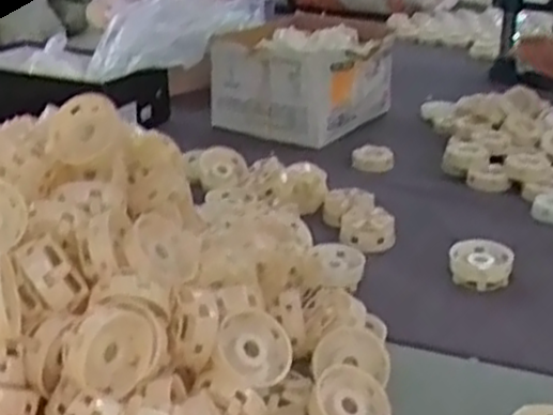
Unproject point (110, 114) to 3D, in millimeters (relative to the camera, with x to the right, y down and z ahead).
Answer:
(-147, -82, 743)

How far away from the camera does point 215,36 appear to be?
4.527 ft

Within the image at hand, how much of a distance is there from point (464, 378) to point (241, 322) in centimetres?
22.9

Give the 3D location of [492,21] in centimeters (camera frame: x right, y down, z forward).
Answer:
(49.5, -42.5, 193.7)

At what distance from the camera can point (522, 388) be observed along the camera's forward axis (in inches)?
31.01

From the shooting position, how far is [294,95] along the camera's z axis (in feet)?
4.316

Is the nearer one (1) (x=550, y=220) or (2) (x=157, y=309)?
(2) (x=157, y=309)

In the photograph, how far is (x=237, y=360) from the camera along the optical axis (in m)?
0.680

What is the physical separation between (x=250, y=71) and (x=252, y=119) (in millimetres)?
80

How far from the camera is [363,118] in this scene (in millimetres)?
1381

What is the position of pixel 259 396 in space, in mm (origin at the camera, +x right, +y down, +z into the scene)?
(-14, 152, 679)

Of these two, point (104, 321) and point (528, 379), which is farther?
point (528, 379)

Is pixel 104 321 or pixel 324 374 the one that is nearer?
pixel 104 321

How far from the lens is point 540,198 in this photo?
1.087m

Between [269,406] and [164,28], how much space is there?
833mm

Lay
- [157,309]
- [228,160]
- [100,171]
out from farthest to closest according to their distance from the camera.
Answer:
[228,160], [100,171], [157,309]

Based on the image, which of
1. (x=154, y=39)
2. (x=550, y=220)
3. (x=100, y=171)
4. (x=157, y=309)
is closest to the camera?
(x=157, y=309)

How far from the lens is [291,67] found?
1299 millimetres

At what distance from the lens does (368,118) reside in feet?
4.595

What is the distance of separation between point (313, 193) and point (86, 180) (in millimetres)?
380

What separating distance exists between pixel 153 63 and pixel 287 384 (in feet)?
2.451

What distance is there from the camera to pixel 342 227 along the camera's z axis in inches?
40.69

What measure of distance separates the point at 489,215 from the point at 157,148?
0.566 m
